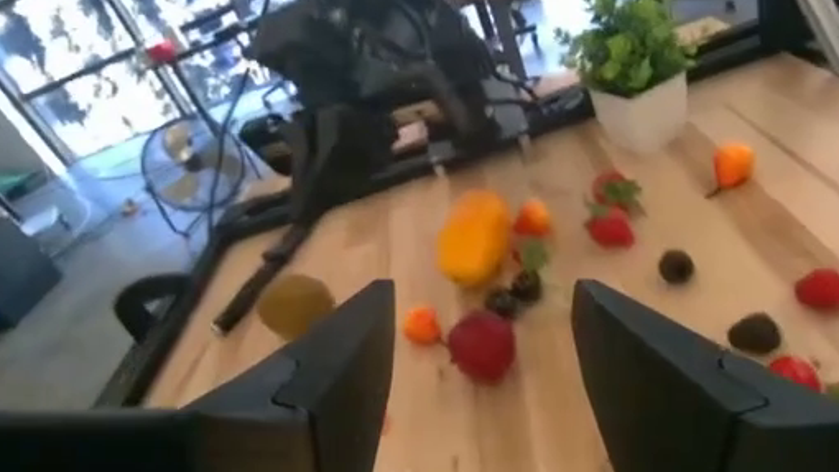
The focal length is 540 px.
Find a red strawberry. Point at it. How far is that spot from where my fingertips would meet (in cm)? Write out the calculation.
Where the fingertips would meet: pixel (493, 304), depth ≈ 11.0 cm
Red strawberry: pixel (823, 290), depth ≈ 31.0 cm
Forward = object depth - fingertip depth = 31.0 - 11.0 = 20.0 cm
Right of the fingertips ≈ 21.3 cm
Down from the fingertips ≈ 2.7 cm
Distance = √(forward² + right² + down²) = √(20.0² + 21.3² + 2.7²) = 29.3 cm
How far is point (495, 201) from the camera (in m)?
0.49
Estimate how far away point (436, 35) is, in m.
0.55
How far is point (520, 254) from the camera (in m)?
0.45
